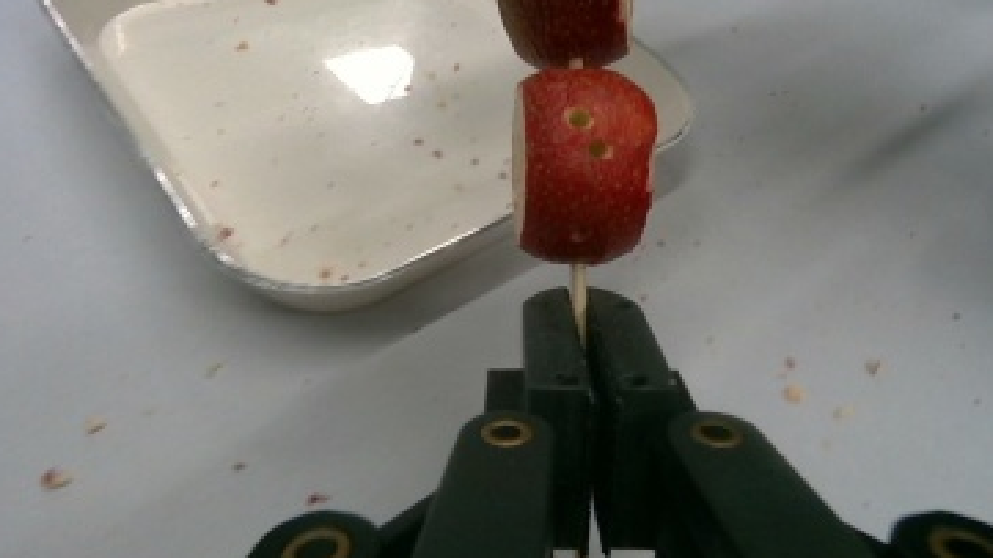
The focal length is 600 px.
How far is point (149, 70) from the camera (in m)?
0.171
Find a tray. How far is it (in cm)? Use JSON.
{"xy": [309, 92], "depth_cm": 17.8}
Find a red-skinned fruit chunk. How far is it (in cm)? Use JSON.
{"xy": [584, 111], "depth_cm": 8.3}
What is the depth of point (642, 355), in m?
0.083
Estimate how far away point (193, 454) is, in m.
0.116
